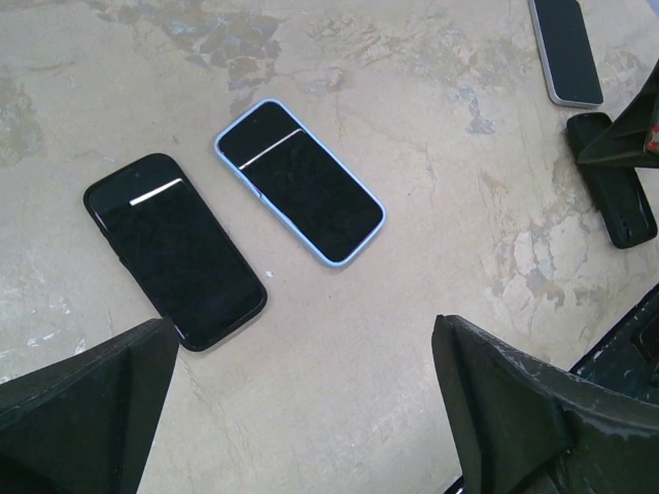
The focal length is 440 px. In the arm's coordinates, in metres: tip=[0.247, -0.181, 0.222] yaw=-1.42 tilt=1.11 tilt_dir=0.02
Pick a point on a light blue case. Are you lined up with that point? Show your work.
Light blue case: pixel (233, 167)
Spot straight below the gripper: (251, 352)
Offset right in the image ≈ -0.022 m
Offset up in the image ≈ 0.148 m
Image right, in the arm's axes = (cos(yaw), sin(yaw)) = (cos(-1.42), sin(-1.42)) = (0.150, -0.989)
Image up, in the arm's axes = (-sin(yaw), cos(yaw)) = (0.989, 0.150)
Move = offset right × image right + offset up × image up = -0.022 × (0.150, -0.989) + 0.148 × (0.989, 0.150) = (0.143, 0.044) m
Target = tip + move = (0.247, -0.181) + (0.143, 0.044) = (0.390, -0.137) m
Length of the move = √(0.143² + 0.044²) = 0.150 m
Lined up (within 0.02 m)? 0.150 ≥ 0.02, so no
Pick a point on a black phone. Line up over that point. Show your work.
Black phone: pixel (175, 249)
Spot straight below the gripper: (251, 352)
Offset right in the image ≈ -0.061 m
Offset up in the image ≈ 0.075 m
Image right, in the arm's axes = (cos(yaw), sin(yaw)) = (cos(-1.42), sin(-1.42)) = (0.150, -0.989)
Image up, in the arm's axes = (-sin(yaw), cos(yaw)) = (0.989, 0.150)
Move = offset right × image right + offset up × image up = -0.061 × (0.150, -0.989) + 0.075 × (0.989, 0.150) = (0.065, 0.072) m
Target = tip + move = (0.247, -0.181) + (0.065, 0.072) = (0.312, -0.109) m
Length of the move = √(0.065² + 0.072²) = 0.097 m
Lined up before moving (within 0.02 m)? 0.097 ≥ 0.02, so no
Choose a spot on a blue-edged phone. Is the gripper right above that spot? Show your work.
Blue-edged phone: pixel (275, 154)
Spot straight below the gripper: (251, 352)
Offset right in the image ≈ 0.012 m
Offset up in the image ≈ 0.163 m
Image right, in the arm's axes = (cos(yaw), sin(yaw)) = (cos(-1.42), sin(-1.42)) = (0.150, -0.989)
Image up, in the arm's axes = (-sin(yaw), cos(yaw)) = (0.989, 0.150)
Move = offset right × image right + offset up × image up = 0.012 × (0.150, -0.989) + 0.163 × (0.989, 0.150) = (0.163, 0.013) m
Target = tip + move = (0.247, -0.181) + (0.163, 0.013) = (0.410, -0.168) m
Length of the move = √(0.163² + 0.013²) = 0.164 m
Lined up (within 0.02 m)? 0.164 ≥ 0.02, so no
